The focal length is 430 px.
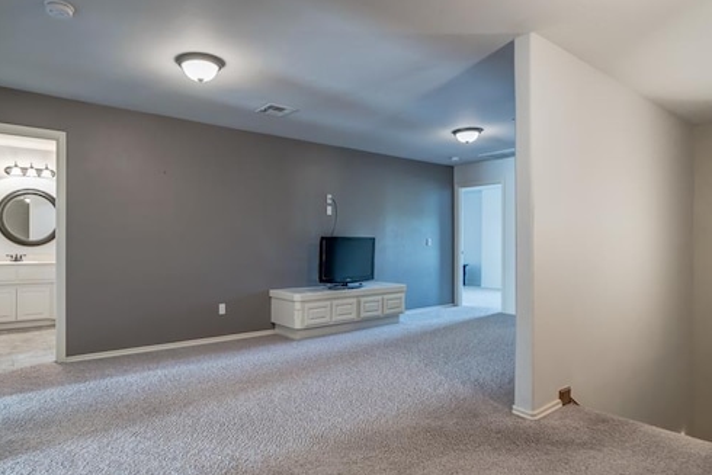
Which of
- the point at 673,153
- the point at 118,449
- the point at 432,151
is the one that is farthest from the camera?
the point at 432,151

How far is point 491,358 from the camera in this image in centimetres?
430

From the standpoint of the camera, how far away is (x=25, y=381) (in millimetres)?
3235

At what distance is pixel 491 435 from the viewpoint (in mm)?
2597

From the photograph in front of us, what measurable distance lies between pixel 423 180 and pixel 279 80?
415 cm

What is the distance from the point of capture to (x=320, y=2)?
2435 millimetres

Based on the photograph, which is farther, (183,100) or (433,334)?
(433,334)

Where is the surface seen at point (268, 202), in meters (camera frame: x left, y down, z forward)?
(1.10, -0.43, 5.27)

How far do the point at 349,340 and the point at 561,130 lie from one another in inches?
118

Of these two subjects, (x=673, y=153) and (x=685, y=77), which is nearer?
(x=685, y=77)

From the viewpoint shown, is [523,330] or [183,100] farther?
[183,100]

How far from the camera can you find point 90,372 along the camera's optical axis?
11.5ft

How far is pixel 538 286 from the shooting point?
9.47 feet

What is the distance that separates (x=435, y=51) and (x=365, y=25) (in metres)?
0.63

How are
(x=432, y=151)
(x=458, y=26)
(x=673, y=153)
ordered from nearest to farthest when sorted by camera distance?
(x=458, y=26), (x=673, y=153), (x=432, y=151)

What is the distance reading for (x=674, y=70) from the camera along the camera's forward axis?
3.61 metres

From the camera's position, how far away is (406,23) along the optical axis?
271cm

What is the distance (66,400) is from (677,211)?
5.89m

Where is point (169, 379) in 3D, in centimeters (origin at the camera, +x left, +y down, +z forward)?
(152, 116, 337)

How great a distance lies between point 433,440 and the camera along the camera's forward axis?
2491 mm

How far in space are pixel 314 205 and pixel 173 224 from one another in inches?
75.4

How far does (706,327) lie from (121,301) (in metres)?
6.31

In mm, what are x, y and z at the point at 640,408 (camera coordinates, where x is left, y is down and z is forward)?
(-2523, 1543, 4117)
